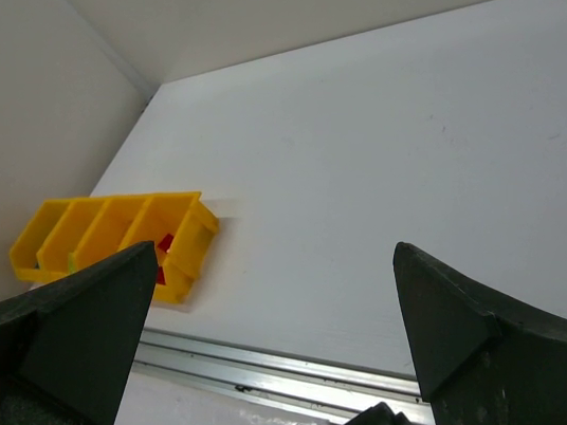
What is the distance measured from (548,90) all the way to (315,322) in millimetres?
468

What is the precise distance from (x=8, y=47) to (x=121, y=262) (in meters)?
1.074

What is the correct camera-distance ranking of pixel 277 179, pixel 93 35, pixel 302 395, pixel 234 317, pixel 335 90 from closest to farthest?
pixel 302 395 < pixel 234 317 < pixel 277 179 < pixel 335 90 < pixel 93 35

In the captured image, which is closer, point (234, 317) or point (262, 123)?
point (234, 317)

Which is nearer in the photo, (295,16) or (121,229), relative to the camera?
(121,229)

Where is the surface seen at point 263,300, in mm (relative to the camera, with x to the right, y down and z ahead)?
(-28, 127, 601)

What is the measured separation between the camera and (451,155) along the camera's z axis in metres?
0.594

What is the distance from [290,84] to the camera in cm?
90.2

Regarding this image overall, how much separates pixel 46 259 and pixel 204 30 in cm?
63.8

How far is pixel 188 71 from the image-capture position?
3.783 feet

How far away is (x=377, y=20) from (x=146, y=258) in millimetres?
874

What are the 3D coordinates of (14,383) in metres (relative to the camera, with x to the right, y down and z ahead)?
(-0.049, 0.031, 0.076)

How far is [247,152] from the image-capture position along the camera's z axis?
2.711ft

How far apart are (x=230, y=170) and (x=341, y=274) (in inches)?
13.90

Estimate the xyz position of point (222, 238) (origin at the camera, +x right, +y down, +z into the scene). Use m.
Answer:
(-0.104, 0.044, 0.717)

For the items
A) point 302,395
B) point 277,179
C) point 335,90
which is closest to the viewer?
point 302,395

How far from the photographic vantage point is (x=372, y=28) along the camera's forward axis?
88.1 cm

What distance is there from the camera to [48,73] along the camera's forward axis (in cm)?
100.7

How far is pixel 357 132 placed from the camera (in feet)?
2.341

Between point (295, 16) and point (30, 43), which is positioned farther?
point (30, 43)

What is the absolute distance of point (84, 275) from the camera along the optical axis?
0.355 feet

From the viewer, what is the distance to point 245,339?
1.897 ft

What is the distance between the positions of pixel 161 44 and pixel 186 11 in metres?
0.153
